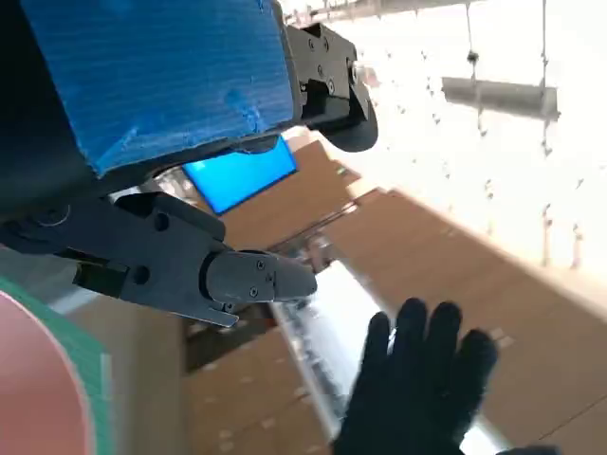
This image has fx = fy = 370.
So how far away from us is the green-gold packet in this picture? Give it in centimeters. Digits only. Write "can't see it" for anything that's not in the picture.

can't see it

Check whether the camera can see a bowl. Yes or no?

Yes

